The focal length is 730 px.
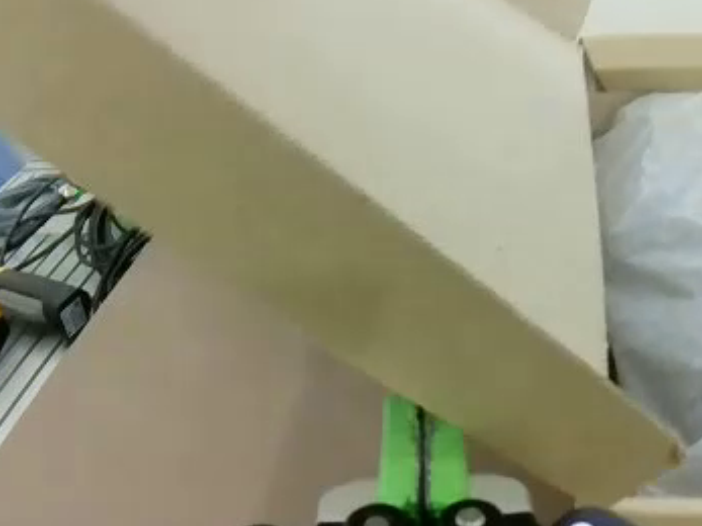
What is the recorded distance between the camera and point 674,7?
0.549 meters

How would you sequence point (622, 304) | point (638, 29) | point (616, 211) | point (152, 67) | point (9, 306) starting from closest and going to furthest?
point (152, 67)
point (622, 304)
point (616, 211)
point (638, 29)
point (9, 306)

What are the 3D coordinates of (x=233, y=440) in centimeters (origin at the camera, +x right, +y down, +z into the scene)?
(-6.2, 9.4, 37.7)

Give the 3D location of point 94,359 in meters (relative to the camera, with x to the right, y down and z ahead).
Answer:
(-0.168, 0.064, 0.457)

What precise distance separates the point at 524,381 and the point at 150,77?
7.8 centimetres

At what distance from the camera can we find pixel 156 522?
34.0 cm

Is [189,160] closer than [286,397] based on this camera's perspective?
Yes

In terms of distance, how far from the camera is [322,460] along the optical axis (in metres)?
0.353

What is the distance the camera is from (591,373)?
0.118 meters

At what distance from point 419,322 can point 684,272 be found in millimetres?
216

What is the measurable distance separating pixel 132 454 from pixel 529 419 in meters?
0.308

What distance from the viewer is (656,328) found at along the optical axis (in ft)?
0.922

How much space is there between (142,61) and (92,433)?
13.67 inches

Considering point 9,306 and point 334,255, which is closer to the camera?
point 334,255

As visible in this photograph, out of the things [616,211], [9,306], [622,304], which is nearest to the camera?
[622,304]

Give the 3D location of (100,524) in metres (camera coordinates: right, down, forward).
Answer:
(-0.128, 0.135, 0.344)

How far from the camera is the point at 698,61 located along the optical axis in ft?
1.288

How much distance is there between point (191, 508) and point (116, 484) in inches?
2.03

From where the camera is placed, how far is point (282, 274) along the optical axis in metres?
0.117

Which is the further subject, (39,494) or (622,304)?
(39,494)

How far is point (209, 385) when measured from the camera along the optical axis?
416 millimetres

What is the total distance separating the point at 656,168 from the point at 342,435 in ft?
0.692

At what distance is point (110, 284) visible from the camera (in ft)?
2.380
